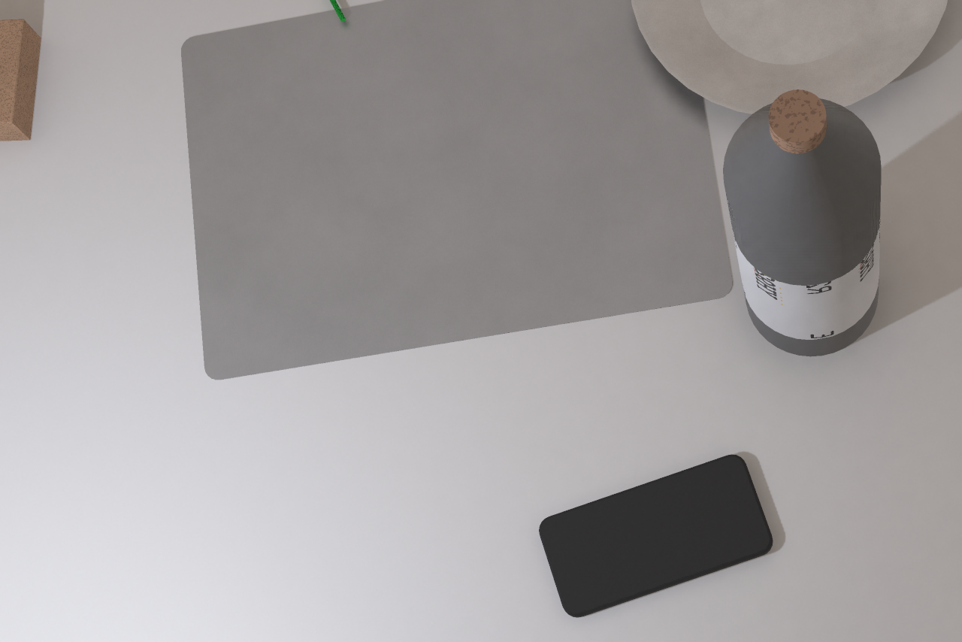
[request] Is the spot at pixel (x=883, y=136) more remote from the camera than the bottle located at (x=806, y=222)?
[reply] yep
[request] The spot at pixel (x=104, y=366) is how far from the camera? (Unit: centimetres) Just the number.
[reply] 144
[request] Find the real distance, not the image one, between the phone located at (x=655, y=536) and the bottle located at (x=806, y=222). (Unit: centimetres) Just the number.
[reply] 29
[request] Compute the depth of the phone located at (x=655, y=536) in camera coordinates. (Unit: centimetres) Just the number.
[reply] 133
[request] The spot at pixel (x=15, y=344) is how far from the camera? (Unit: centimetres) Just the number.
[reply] 146
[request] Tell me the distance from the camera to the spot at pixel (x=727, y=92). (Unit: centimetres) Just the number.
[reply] 139
